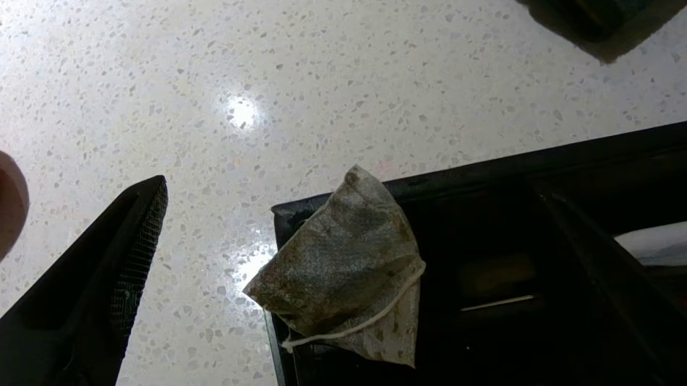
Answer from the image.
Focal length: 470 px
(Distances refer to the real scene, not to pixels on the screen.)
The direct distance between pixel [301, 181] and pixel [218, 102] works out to 2.8 inches.
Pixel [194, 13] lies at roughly 11.0 inches from the camera.
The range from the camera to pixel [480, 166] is 5.2 inches.
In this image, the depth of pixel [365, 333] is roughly 4.5 inches.
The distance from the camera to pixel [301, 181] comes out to 9.1 inches.
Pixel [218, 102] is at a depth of 10.0 inches.
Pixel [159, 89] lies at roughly 10.3 inches from the camera.
